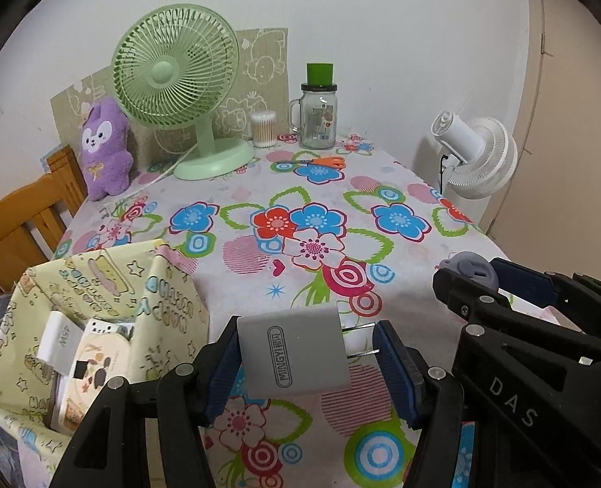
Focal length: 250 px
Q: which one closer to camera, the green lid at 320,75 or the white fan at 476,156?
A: The green lid
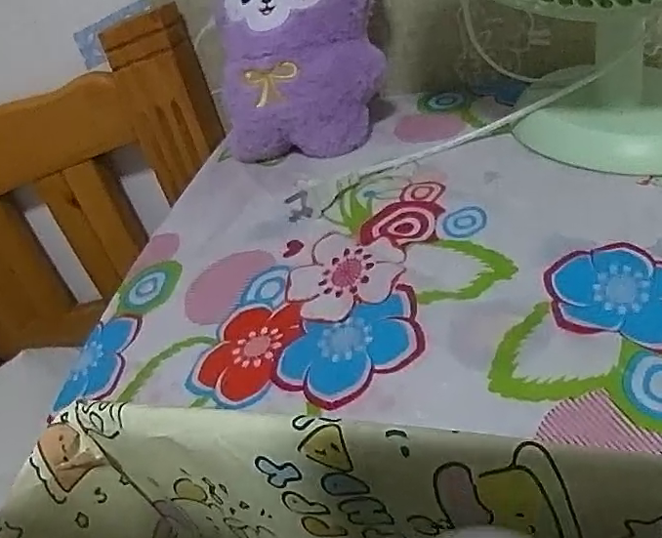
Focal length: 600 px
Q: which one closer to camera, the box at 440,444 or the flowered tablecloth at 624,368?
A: The box
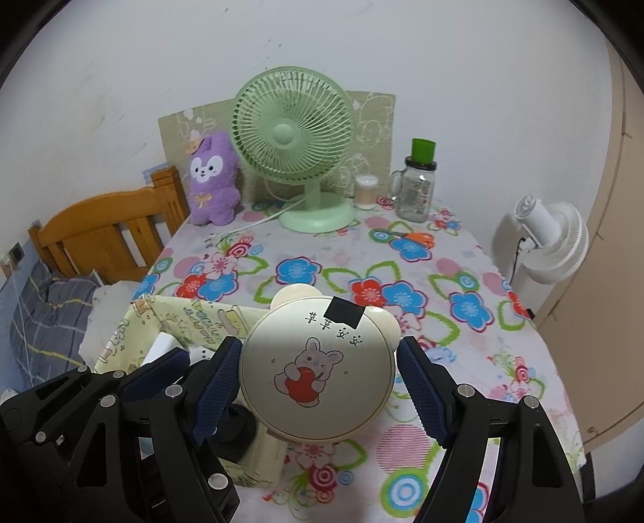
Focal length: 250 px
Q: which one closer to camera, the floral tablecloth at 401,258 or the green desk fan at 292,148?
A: The green desk fan
